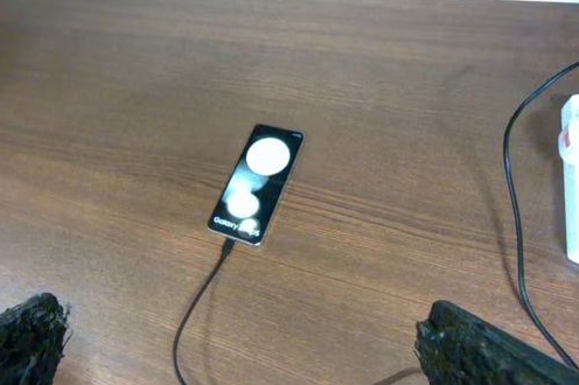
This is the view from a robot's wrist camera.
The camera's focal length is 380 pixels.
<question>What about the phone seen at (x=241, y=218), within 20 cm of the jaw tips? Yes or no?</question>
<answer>no</answer>
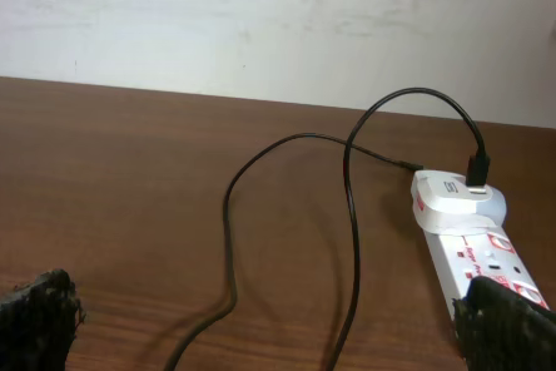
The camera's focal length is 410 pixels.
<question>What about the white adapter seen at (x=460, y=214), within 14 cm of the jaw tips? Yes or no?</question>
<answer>no</answer>
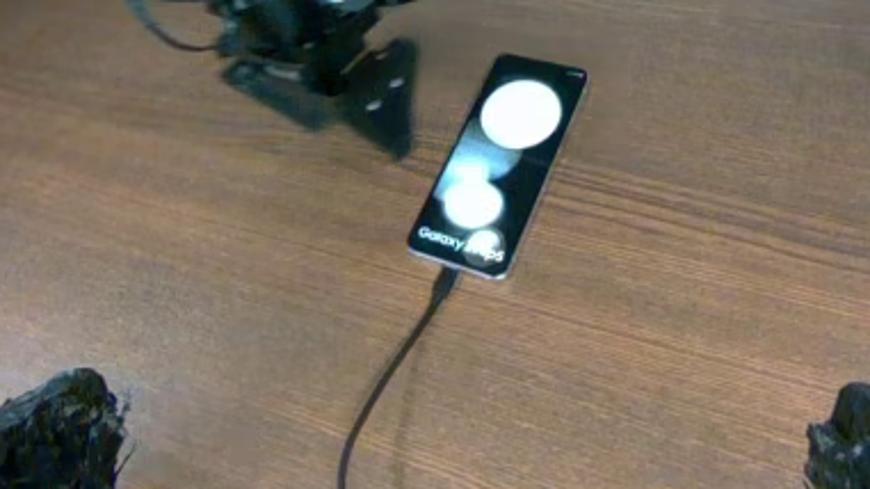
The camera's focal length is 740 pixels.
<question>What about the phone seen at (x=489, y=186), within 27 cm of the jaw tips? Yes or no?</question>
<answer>no</answer>
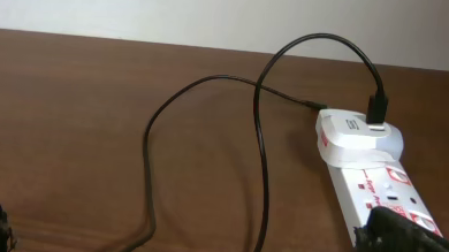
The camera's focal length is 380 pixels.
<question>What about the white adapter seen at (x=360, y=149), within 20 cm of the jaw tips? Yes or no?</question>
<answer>no</answer>
